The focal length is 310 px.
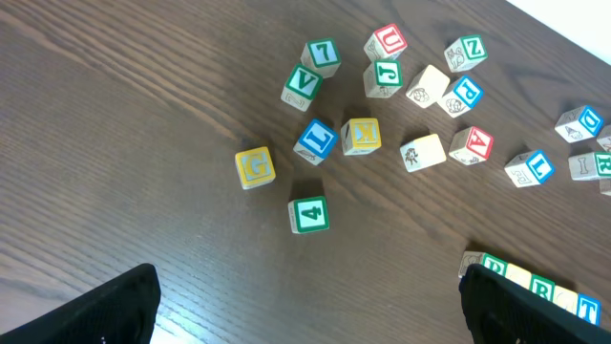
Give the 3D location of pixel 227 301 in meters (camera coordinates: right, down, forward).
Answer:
(-0.073, 0.117, 0.280)

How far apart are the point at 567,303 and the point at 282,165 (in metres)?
0.330

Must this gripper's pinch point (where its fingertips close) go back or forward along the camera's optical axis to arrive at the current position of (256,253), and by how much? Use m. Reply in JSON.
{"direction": "forward", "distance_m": 0.198}

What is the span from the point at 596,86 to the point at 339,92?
37.8cm

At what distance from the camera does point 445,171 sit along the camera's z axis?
353 millimetres

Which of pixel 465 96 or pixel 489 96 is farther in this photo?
pixel 489 96

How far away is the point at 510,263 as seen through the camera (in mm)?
350

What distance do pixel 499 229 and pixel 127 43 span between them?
44.6cm

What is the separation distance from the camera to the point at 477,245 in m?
0.345

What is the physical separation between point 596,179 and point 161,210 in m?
0.519

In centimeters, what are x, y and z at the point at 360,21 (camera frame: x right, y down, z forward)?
(6.1, -17.8, 36.4)

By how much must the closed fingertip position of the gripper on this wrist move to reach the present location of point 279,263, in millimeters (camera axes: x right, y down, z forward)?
(-27, 53, 201)

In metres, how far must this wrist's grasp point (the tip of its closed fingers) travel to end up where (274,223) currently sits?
0.210

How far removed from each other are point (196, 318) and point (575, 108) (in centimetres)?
52.5

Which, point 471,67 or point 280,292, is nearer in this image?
point 280,292

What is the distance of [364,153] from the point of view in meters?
0.326

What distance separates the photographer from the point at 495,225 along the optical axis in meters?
0.355

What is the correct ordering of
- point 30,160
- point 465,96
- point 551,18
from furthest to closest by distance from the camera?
point 551,18 > point 465,96 > point 30,160

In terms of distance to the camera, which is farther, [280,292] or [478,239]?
[478,239]

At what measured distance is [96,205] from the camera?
0.890 ft

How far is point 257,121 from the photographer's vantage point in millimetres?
316

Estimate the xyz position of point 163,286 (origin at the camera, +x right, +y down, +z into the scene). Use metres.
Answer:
(-0.128, 0.100, 0.272)

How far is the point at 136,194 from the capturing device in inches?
11.01

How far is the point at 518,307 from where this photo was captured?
0.070 metres

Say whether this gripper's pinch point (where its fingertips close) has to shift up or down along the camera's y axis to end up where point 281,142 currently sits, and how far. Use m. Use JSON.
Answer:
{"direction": "up", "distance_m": 0.064}

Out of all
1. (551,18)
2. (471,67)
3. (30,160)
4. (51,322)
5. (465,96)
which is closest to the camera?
(51,322)

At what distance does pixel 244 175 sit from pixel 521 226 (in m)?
0.326
